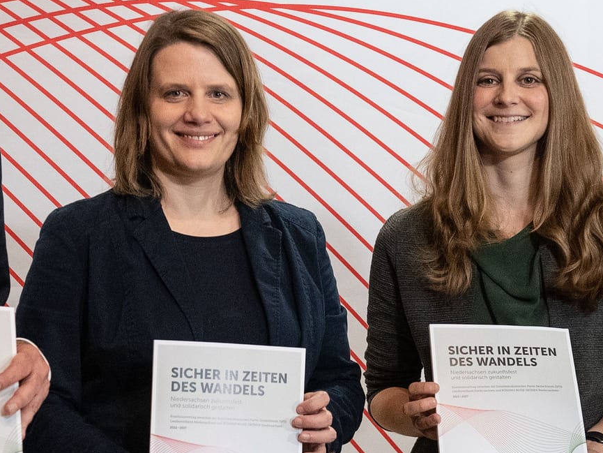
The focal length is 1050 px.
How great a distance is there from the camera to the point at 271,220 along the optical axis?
7.30ft

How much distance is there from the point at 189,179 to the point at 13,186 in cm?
140

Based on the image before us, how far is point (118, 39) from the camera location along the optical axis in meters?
3.50

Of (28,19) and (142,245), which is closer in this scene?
(142,245)

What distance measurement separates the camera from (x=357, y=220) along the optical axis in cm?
362

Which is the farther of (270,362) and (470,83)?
(470,83)

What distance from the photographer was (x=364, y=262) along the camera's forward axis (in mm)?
3627

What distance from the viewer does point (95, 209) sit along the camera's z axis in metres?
2.12

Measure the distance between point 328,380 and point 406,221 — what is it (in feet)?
1.32

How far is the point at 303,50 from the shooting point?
362cm

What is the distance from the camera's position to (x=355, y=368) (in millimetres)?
2290

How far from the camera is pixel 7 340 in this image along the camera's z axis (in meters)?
1.74

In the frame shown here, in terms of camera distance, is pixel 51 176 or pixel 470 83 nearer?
pixel 470 83

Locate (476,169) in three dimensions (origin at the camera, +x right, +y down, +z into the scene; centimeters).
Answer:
(38, -12, 231)

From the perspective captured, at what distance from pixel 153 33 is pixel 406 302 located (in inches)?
30.9

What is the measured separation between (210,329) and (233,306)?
7cm

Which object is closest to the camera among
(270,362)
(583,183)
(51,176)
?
(270,362)

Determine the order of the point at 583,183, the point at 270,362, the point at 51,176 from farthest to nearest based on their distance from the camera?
the point at 51,176
the point at 583,183
the point at 270,362

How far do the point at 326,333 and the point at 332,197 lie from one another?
1.39 m

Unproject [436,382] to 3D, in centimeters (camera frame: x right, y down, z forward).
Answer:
(26, 30, 203)

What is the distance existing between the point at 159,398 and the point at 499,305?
75 centimetres

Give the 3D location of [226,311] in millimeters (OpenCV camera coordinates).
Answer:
(-148, 167, 2061)

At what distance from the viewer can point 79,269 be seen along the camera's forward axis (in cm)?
204
